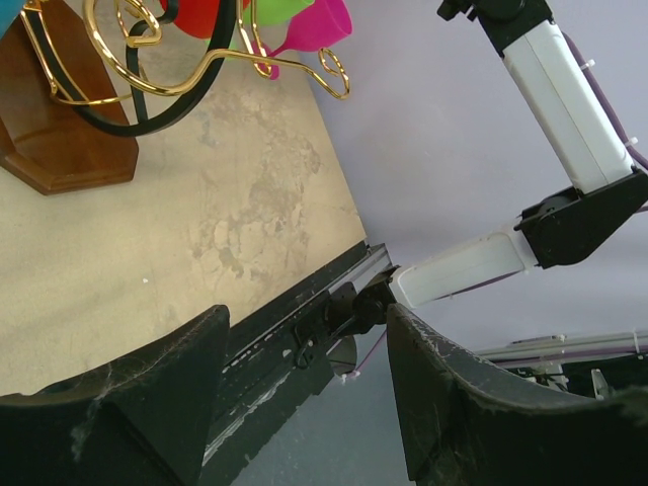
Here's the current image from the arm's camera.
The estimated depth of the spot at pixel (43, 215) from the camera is 360 mm.
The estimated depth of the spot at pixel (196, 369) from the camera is 109 mm.
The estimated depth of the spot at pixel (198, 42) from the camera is 591 mm.
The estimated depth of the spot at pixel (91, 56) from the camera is 422 mm.
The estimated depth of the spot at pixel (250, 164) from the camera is 616 mm.
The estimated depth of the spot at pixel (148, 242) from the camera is 441 mm.
